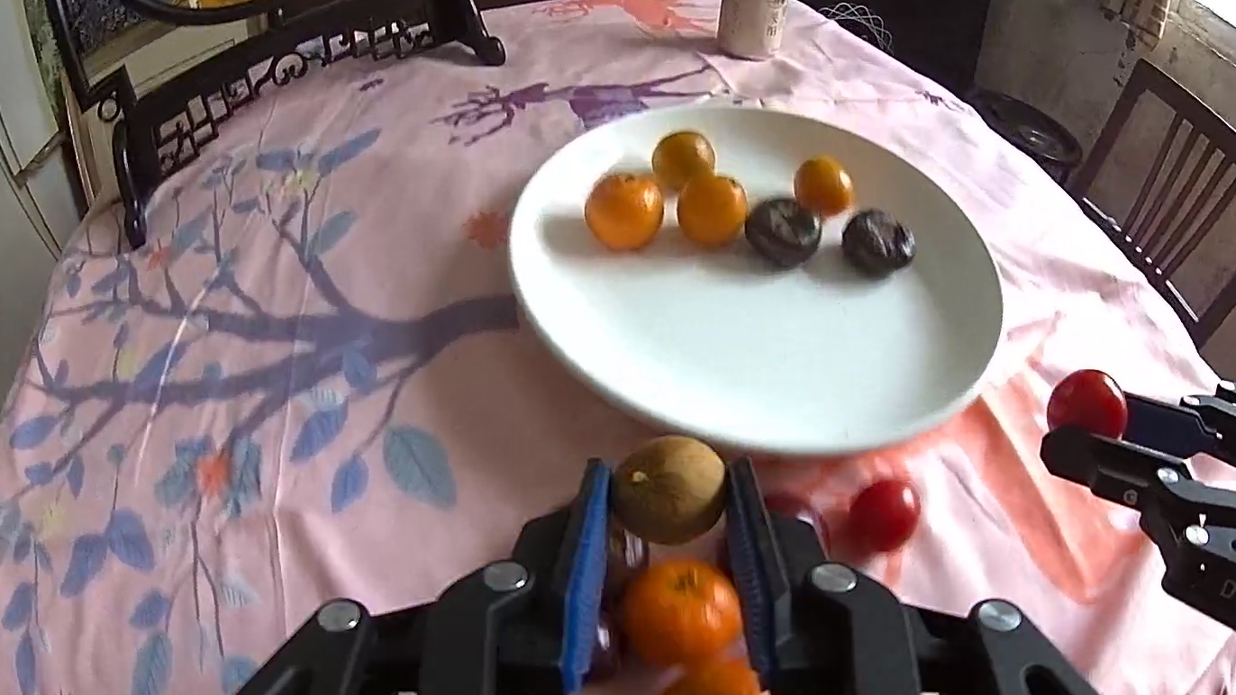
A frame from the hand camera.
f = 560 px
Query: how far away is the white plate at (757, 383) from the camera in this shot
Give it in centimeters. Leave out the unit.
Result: 23.9
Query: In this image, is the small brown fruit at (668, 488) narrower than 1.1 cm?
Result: No.
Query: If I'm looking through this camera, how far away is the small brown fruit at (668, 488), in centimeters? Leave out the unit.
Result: 11.0
